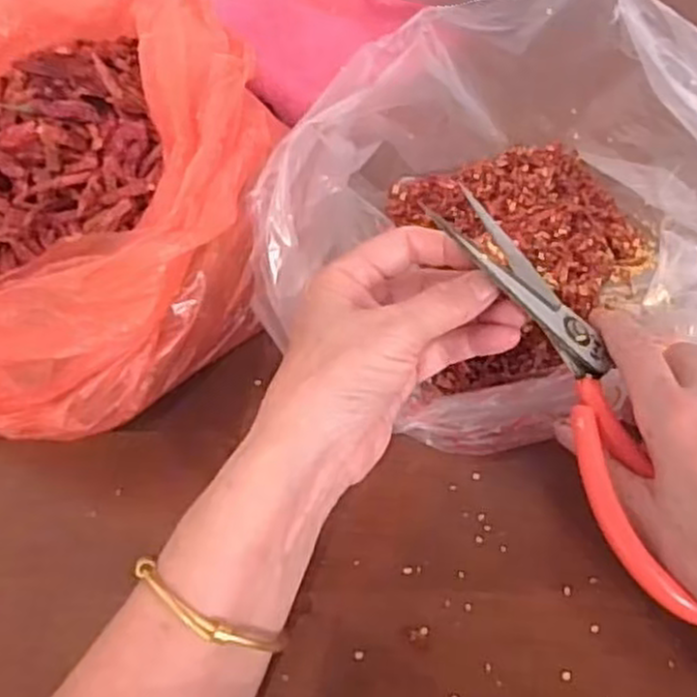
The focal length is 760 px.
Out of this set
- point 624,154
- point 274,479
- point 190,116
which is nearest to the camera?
point 274,479

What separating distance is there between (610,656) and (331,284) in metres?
0.204

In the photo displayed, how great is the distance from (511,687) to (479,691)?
1.4 centimetres

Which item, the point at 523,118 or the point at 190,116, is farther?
the point at 523,118

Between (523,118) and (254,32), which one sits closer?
(523,118)

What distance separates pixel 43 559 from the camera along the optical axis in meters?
0.400

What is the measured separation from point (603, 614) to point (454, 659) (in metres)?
0.070

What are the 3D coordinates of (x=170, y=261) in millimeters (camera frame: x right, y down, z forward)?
(-70, -38, 335)

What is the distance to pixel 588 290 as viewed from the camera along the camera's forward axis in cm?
40.1

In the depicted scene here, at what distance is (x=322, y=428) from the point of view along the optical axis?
0.967 ft

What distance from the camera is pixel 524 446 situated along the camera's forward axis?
380 mm

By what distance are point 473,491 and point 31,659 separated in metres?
0.210

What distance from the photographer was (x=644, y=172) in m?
0.393

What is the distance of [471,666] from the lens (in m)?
0.342

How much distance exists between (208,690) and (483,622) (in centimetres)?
12.2

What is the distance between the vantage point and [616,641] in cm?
33.5

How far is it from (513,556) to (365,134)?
22.3cm

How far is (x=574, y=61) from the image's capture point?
393mm

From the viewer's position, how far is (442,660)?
0.345 metres

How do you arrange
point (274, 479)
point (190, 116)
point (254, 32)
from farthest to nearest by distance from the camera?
point (254, 32) > point (190, 116) > point (274, 479)

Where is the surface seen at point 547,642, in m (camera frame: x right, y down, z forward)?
(0.092, 0.130, 0.341)

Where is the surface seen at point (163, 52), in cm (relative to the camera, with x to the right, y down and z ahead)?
(-8.1, -13.8, 36.1)
